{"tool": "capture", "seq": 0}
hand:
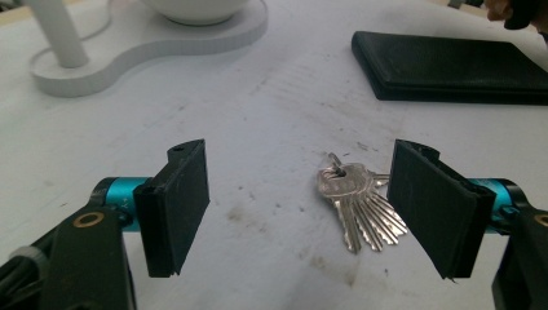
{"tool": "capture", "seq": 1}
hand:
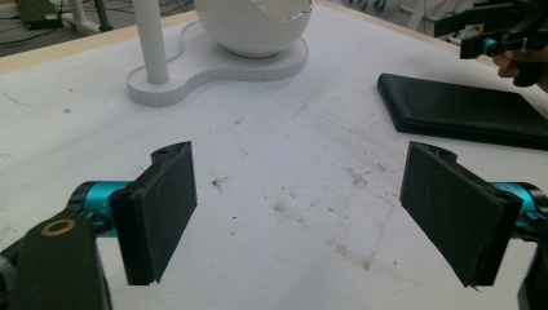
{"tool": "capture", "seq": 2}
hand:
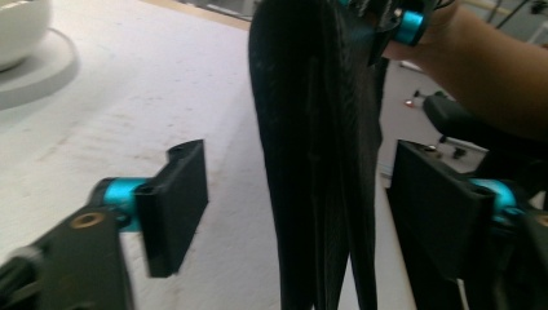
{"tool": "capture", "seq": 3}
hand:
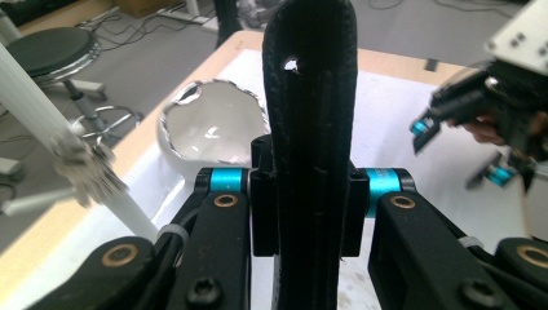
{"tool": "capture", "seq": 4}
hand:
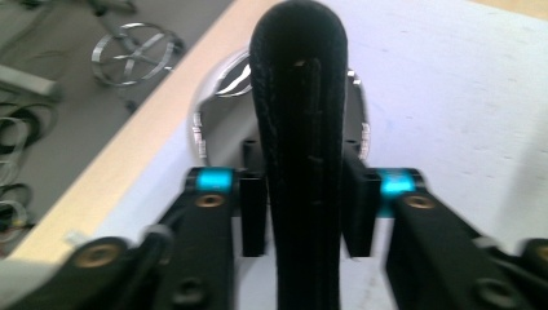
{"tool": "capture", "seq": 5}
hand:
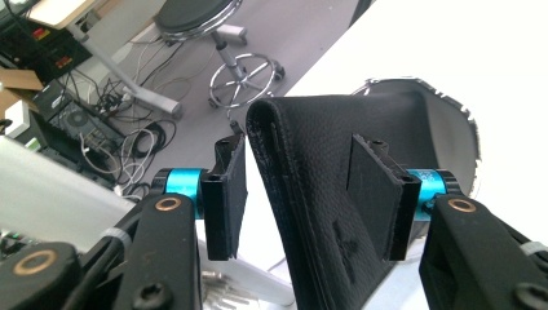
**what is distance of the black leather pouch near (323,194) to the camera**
10.8 cm

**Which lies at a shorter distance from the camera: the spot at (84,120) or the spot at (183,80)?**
the spot at (84,120)

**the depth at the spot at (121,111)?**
166.6 cm

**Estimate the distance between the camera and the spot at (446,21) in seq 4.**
33.5 cm

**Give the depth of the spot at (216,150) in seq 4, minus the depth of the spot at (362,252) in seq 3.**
-12.6 cm

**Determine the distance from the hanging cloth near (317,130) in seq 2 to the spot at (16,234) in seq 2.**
18.3 cm

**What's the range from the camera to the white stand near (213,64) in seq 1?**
31.4 cm

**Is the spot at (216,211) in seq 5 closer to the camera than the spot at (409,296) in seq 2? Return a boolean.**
true

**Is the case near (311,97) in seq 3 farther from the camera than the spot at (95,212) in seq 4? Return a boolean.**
false

